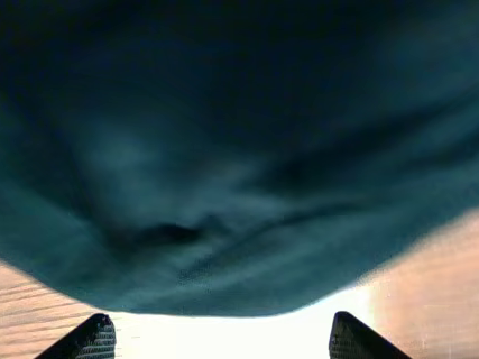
pointing at the black fabric located at (x=195, y=153): required horizontal and vertical move

0.005 meters to the left, then 0.039 meters up

How far ahead along the tool axis is the black fabric located at (x=195, y=153) from the TCP?

0.029 meters

